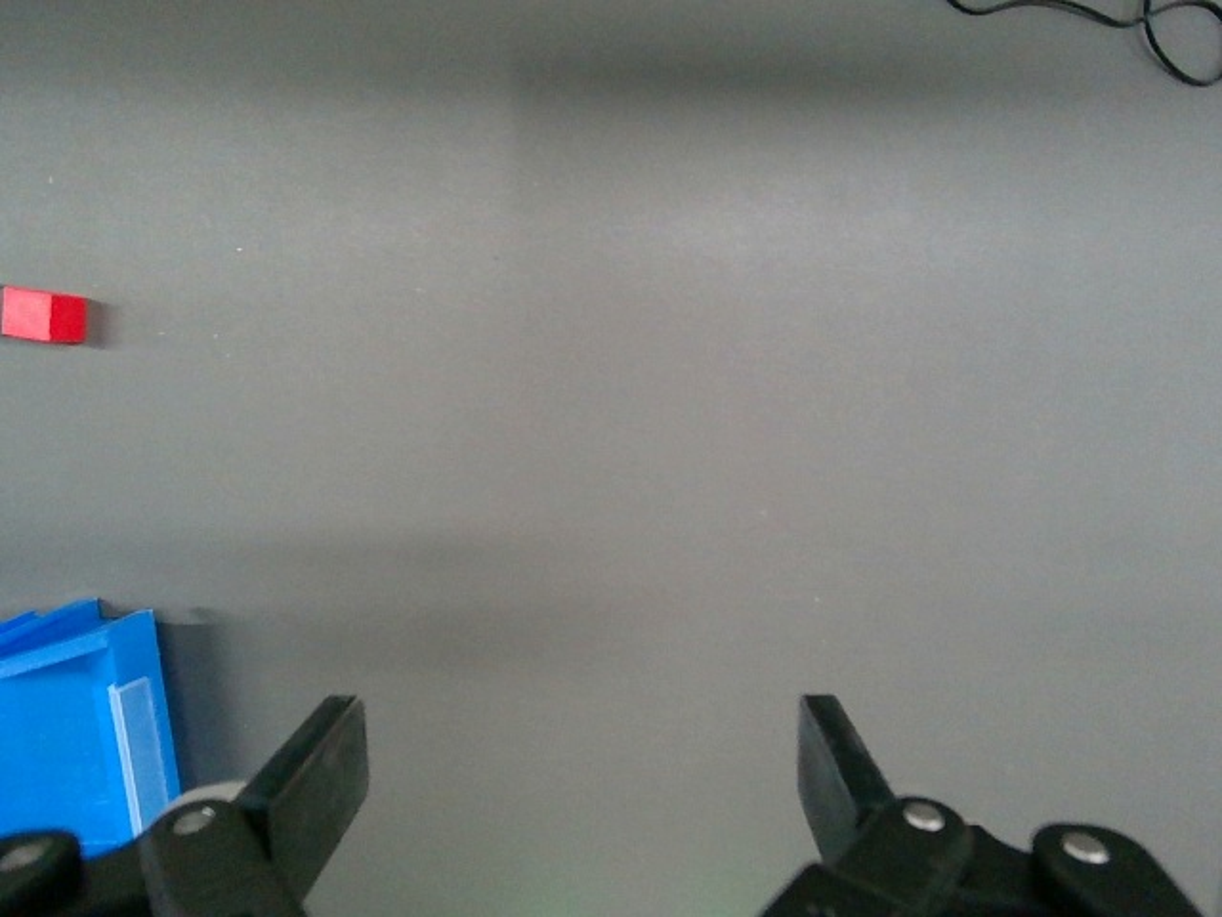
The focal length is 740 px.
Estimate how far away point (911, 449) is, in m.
0.58
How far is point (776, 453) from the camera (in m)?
0.58
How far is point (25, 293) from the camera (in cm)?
53.7
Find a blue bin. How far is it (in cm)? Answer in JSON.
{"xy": [79, 738], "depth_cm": 61.6}
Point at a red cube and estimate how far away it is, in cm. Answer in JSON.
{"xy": [44, 316], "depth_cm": 53.9}
